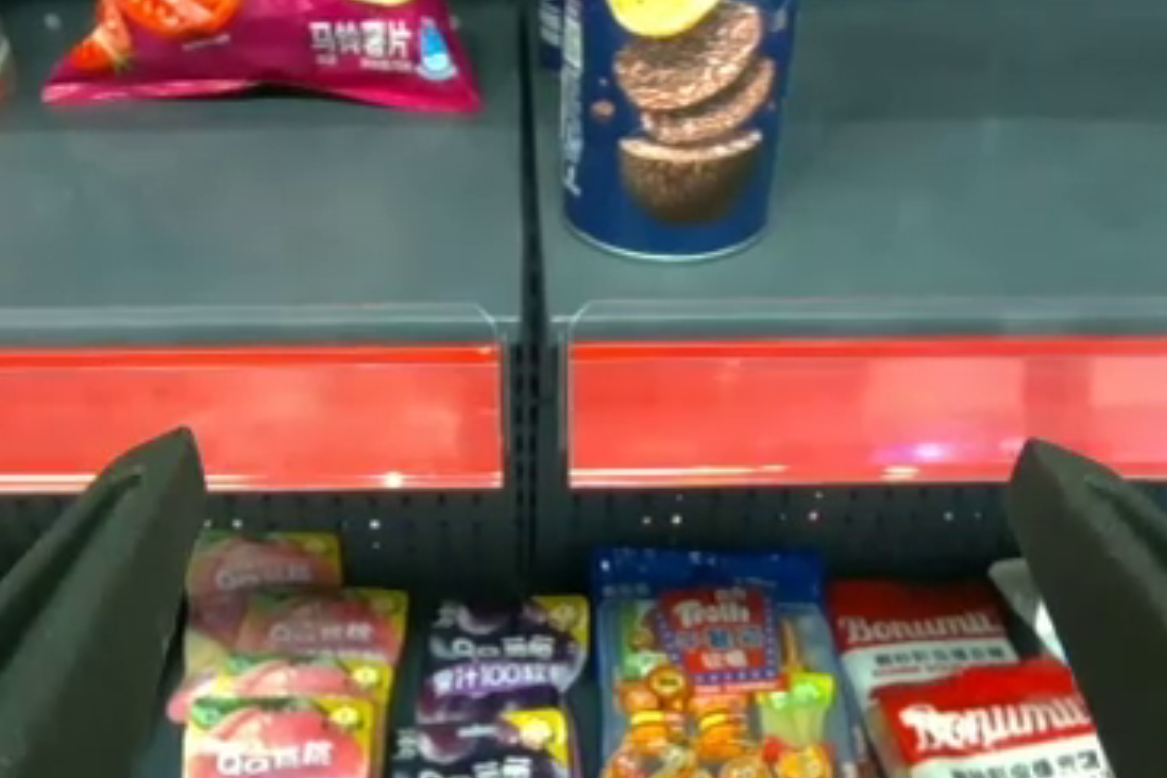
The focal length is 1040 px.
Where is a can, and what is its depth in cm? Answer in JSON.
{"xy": [680, 1], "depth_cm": 26.2}
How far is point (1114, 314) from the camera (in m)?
0.277
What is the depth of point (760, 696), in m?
0.652
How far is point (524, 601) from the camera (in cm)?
70.4
